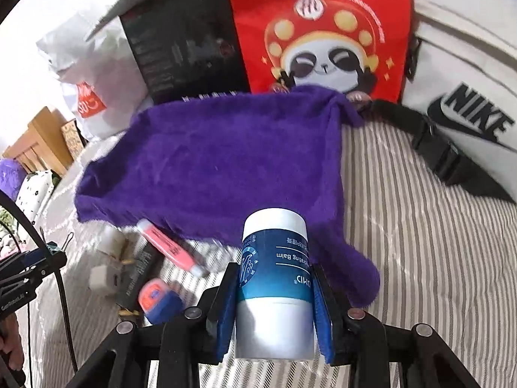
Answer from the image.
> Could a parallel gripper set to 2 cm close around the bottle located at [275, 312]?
no
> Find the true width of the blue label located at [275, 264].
3.0 cm
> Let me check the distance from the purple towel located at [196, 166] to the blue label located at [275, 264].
21.9 cm
